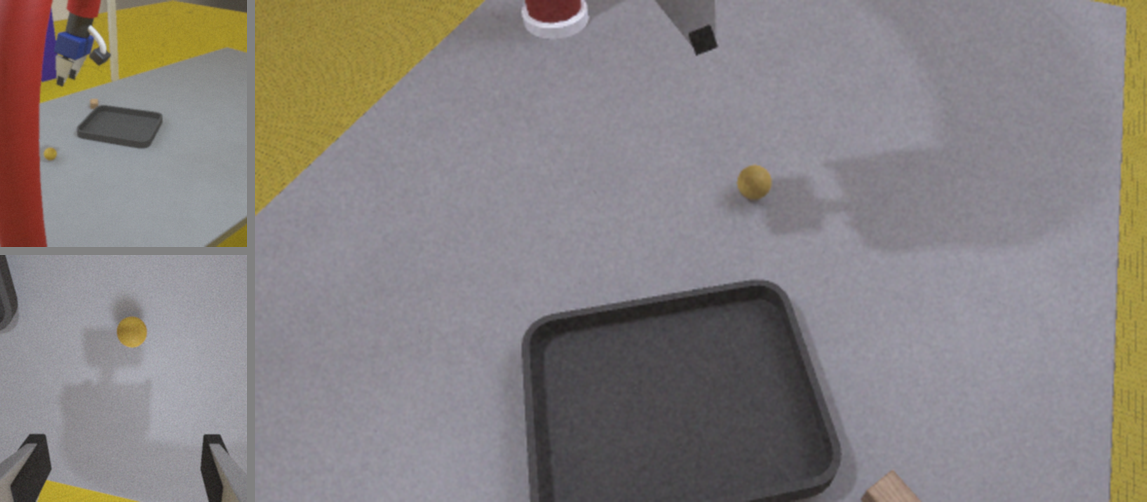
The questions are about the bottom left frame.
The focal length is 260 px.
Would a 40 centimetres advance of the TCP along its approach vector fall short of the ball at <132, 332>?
nope
